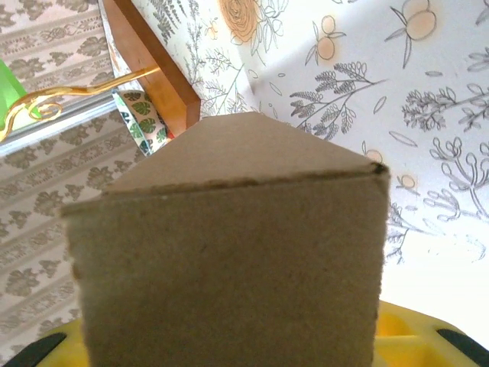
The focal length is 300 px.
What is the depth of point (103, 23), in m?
0.539
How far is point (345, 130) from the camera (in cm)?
16.3
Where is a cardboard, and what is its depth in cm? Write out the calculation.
Pixel: (230, 260)
Edges: (66, 239), (384, 239)
Apparent size = 384 - 66 = 318 px
True size: about 5.1 cm
Depth = focal length * true size / apparent size = 300 * 5.1 / 318 = 4.8 cm
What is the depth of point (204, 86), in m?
0.294
